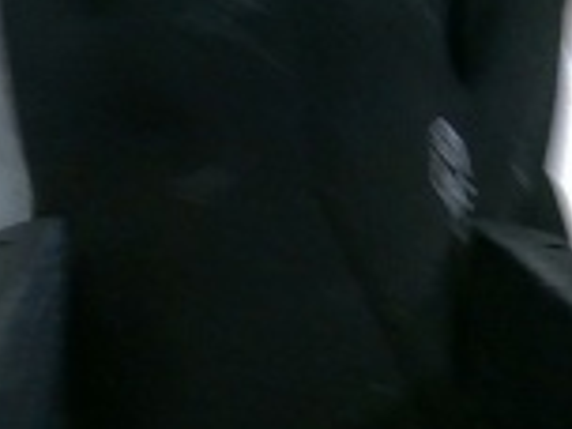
Q1. How far is it from the glove at pixel 208,254 over to the spot at 280,374?
A1. 1.7 cm

Q2. Can you tell how far the glove at pixel 208,254 is from the camera?
A2. 9.9 cm

Q3. Which has the larger distance to the camera, the spot at 272,363 or the spot at 479,114?
A3. the spot at 479,114

Q4. What's the depth of the spot at 280,374 in this frame?
A4. 9.3 cm

